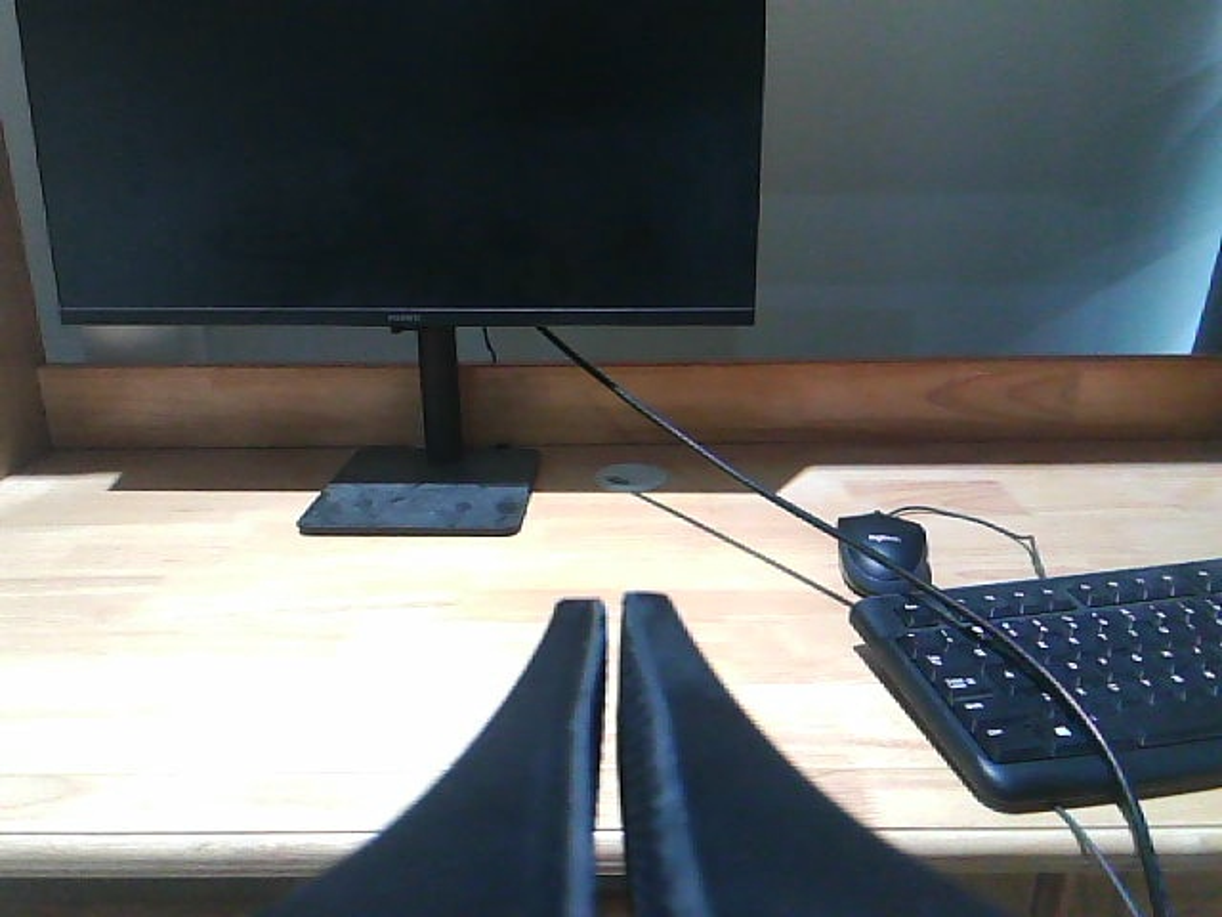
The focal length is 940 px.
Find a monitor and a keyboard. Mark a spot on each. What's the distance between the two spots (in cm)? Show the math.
Monitor: at (426, 167), depth ≈ 69.6 cm
Keyboard: at (1131, 639), depth ≈ 53.1 cm
Offset across the image ≈ 52.5 cm
Depth offset = 69.6 − 53.1 = 16.5 cm
Straight-line distance = √(offset across the image² + depth offset²) = √(52.5² + 16.5²) = 55.0 cm
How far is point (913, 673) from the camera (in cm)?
51.1
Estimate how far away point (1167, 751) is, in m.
0.454
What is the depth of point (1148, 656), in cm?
51.6
